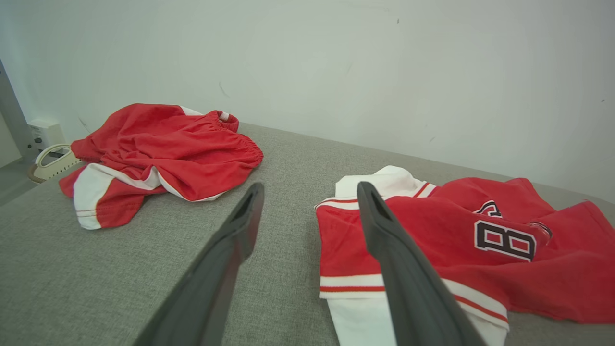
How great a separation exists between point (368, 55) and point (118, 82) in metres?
0.636

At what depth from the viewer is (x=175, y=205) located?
9.00 inches

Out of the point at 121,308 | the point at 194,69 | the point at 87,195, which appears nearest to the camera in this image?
the point at 121,308

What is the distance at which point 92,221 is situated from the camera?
0.623 feet

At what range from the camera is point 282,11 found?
503 mm

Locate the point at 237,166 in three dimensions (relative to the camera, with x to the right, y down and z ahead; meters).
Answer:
(-0.076, 0.001, 0.260)

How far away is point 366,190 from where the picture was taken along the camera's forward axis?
9.5cm

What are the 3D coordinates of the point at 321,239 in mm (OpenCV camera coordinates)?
(11, 56, 178)

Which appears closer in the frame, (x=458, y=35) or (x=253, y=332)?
(x=253, y=332)

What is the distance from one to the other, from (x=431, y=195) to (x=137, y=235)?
292mm

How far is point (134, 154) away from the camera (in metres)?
0.250

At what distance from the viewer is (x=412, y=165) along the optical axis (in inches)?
15.92

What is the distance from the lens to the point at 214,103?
601mm

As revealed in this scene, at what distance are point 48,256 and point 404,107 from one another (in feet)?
2.072

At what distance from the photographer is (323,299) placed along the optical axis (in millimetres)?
176

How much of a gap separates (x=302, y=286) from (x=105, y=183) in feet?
0.628

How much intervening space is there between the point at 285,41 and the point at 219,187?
16.63 inches

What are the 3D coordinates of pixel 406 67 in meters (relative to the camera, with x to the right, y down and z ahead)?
(0.227, -0.225, 0.530)

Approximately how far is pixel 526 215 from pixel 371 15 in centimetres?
45.8

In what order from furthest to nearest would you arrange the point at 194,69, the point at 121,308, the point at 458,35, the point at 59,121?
the point at 59,121, the point at 194,69, the point at 458,35, the point at 121,308

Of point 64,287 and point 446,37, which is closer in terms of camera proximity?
point 64,287

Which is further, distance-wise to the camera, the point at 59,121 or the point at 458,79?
the point at 59,121

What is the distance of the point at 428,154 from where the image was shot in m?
0.616
